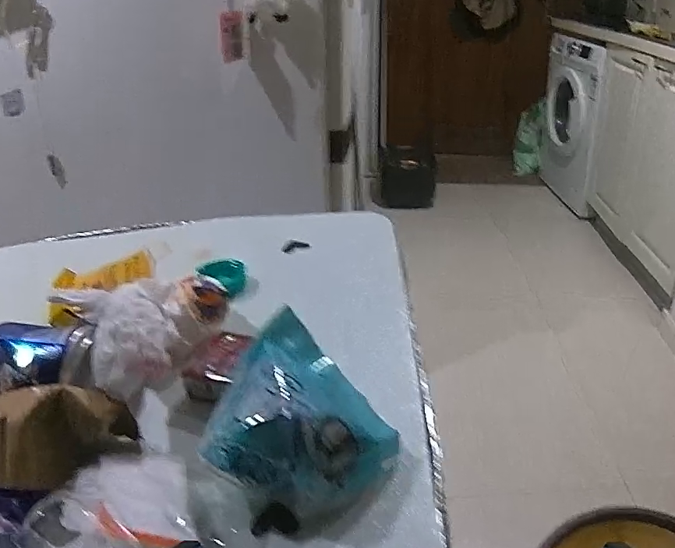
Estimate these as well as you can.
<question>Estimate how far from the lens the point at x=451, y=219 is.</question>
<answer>Close to 258.6 centimetres.</answer>
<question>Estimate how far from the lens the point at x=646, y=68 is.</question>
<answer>Close to 184.8 centimetres.</answer>
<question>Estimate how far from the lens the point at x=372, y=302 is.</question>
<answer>Close to 50.0 centimetres.</answer>
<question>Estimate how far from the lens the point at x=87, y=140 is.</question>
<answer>Close to 116.4 centimetres.</answer>
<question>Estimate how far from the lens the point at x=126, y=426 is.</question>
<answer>Close to 33.8 centimetres.</answer>
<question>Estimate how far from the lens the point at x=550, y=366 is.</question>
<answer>Close to 161.9 centimetres.</answer>
